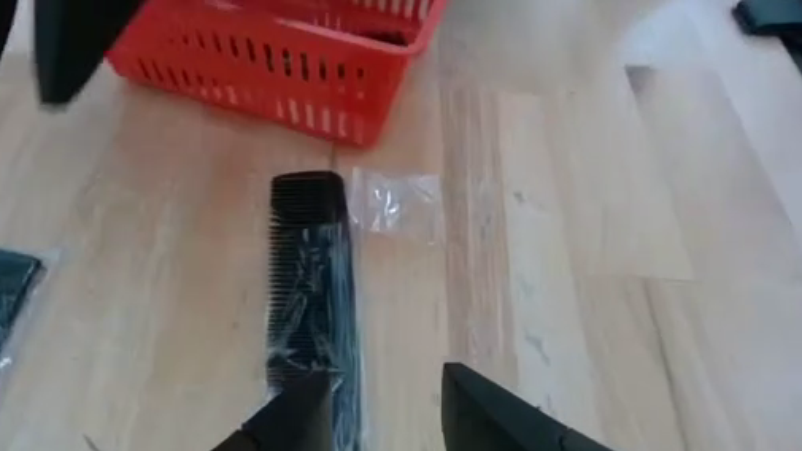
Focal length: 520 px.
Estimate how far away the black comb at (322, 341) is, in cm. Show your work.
True size ~ 2.9 cm
Edges: (267, 343), (356, 340)
Size in pixels = sqrt((356 - 267)**2 + (343 - 340)**2) = 89 px
Depth = focal length * true size / size in pixels = 520 * 2.9 / 89 = 16.9 cm
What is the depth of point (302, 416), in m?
0.079
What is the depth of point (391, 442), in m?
0.152
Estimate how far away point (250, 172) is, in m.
0.207
